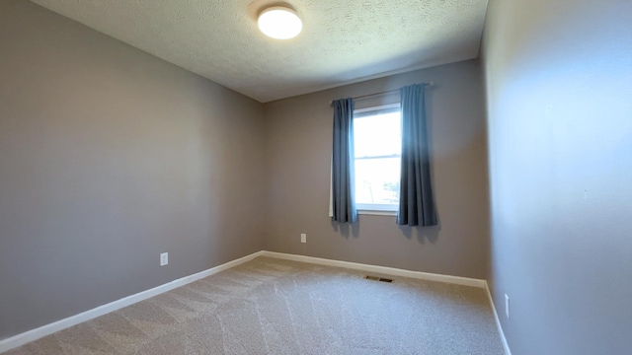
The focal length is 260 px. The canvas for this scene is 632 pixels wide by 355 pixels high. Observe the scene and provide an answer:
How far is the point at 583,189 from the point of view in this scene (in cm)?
70

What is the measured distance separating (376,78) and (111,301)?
3.62m

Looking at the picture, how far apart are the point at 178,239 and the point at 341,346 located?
2.07m

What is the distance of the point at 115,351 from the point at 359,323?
1713 millimetres

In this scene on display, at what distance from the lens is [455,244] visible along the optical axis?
2.83m

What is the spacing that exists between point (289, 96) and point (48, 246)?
3055 millimetres

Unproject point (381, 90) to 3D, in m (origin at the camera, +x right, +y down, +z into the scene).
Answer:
(0.82, -1.09, 3.24)

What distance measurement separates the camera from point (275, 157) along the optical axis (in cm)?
402

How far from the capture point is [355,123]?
11.4 feet

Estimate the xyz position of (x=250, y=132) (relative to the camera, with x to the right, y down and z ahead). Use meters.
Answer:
(-0.98, -0.67, 3.89)

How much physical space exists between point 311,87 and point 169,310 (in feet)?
9.82

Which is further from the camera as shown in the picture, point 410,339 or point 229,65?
point 229,65

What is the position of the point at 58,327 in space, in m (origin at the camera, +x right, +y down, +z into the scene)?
(-1.95, 1.14, 1.97)

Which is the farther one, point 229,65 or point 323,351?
point 229,65

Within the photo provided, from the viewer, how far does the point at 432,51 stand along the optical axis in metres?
2.65

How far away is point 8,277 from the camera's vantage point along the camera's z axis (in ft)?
5.78

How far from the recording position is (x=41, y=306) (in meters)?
1.90

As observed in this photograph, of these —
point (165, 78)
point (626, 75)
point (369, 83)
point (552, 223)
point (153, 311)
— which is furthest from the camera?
point (369, 83)

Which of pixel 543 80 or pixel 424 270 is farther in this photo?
pixel 424 270

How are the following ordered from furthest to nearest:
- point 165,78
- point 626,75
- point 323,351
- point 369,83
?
point 369,83 > point 165,78 > point 323,351 > point 626,75

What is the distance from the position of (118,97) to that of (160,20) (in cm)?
82

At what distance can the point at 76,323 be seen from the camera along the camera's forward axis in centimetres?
206

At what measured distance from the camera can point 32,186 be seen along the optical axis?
1880 mm
